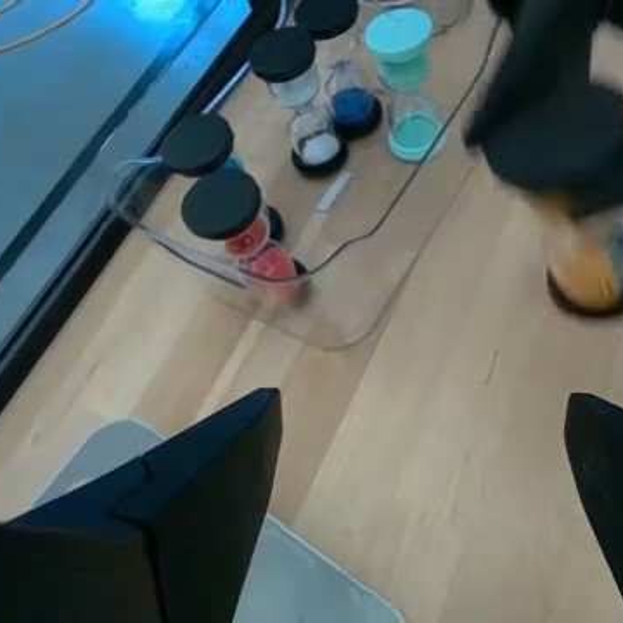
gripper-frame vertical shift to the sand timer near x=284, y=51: up 0.095 m
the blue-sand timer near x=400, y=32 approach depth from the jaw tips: 0.302 m
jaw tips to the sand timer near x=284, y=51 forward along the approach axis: 0.310 m
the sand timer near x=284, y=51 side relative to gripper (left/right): left
